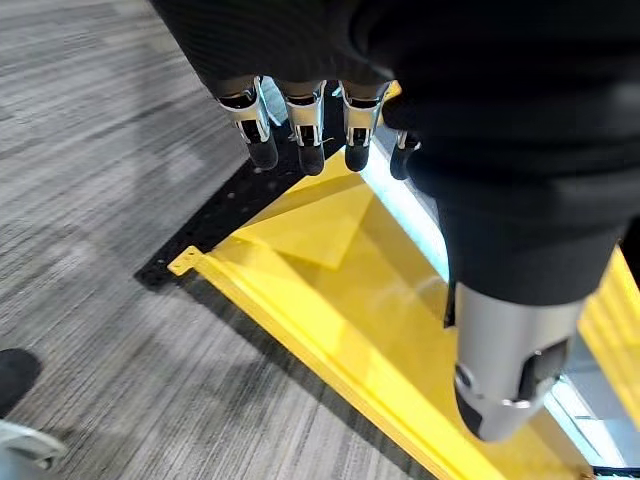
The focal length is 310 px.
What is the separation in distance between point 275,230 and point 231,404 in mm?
320

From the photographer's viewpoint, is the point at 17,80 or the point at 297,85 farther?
the point at 17,80

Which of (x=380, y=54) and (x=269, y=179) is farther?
(x=269, y=179)

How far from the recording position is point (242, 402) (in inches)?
21.93

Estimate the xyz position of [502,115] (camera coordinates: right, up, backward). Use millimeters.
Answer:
(27, 22, -48)

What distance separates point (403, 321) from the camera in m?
0.62

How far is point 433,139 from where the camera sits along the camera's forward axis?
5.9 centimetres

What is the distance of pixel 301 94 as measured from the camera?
0.13 m

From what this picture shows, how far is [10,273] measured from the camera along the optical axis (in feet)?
1.34

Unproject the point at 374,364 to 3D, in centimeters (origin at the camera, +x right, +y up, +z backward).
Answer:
(8.0, -18.0, -52.7)

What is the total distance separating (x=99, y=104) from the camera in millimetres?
551

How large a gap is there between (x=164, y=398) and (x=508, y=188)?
56.3 centimetres

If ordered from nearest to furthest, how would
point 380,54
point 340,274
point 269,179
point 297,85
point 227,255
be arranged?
point 380,54 → point 297,85 → point 269,179 → point 227,255 → point 340,274

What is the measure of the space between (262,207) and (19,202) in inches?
15.29

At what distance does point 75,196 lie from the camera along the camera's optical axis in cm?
48.5

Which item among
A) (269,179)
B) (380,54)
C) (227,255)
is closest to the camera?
(380,54)

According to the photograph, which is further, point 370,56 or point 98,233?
point 98,233

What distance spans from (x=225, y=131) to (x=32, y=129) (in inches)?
13.09

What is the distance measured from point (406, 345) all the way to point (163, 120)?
2.134 ft

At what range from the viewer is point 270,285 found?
17.01 inches

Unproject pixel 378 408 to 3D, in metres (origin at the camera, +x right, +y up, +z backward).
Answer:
(0.081, -0.239, -0.498)

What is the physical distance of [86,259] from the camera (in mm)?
470

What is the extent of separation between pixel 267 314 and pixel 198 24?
0.37 meters
